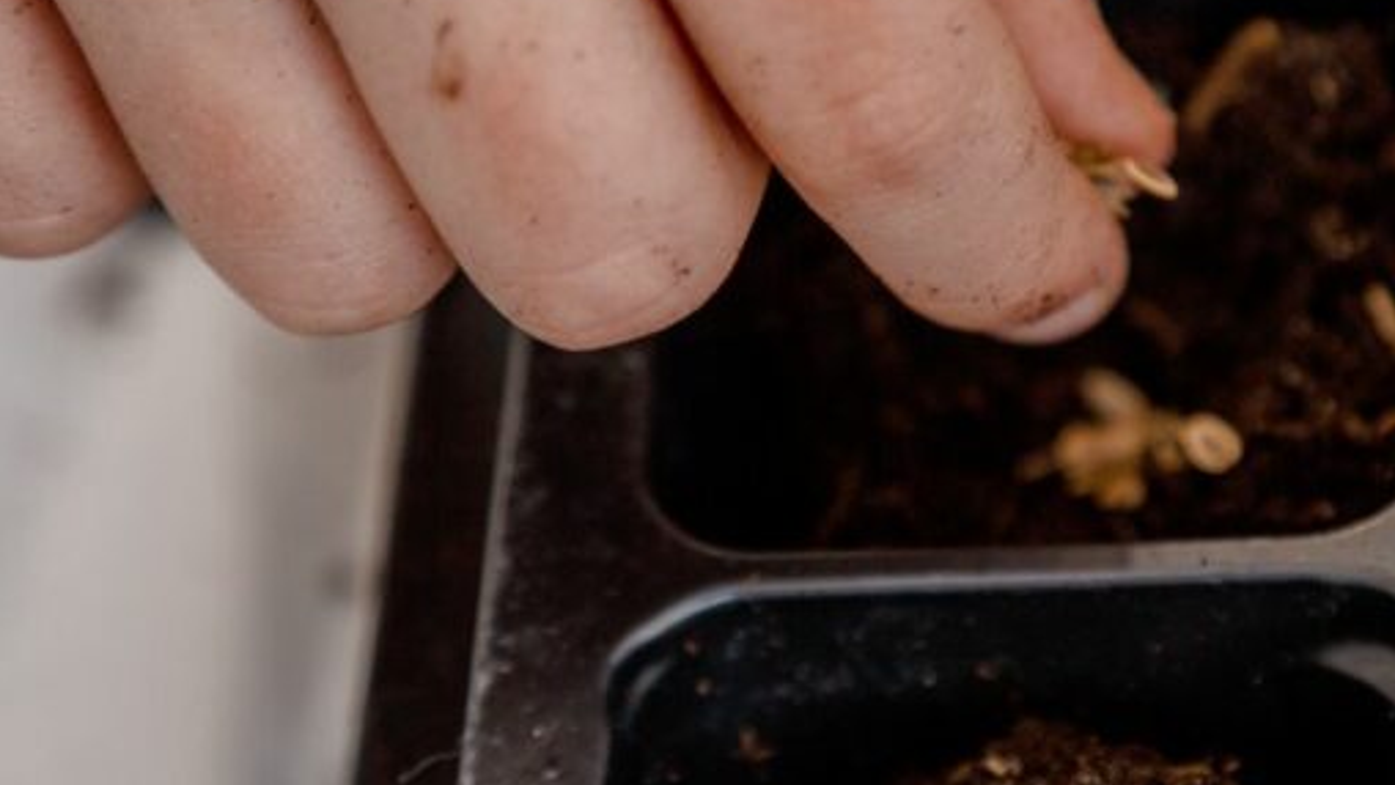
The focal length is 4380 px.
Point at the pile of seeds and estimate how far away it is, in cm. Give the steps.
Location: (1132, 446)
Edges: (1020, 465), (1242, 440)
Size in the image = √((1242 - 1020)² + (465 - 440)²) = 223 px
True size ≈ 1.2 cm
Depth = focal length × true size / size in the image = 4380 × 1.2 / 223 = 23.6 cm
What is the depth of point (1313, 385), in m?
0.232
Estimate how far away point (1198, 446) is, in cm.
23.1
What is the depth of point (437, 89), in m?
0.191
